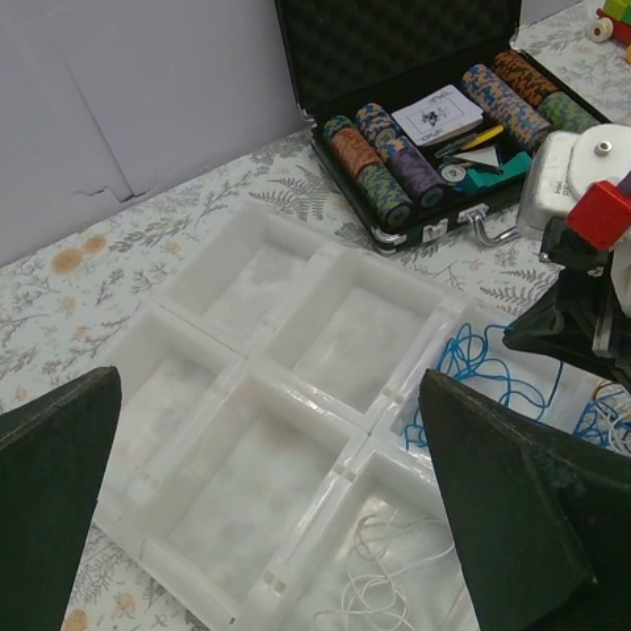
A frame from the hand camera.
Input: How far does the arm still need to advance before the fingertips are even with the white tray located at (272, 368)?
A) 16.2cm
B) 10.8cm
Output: A)
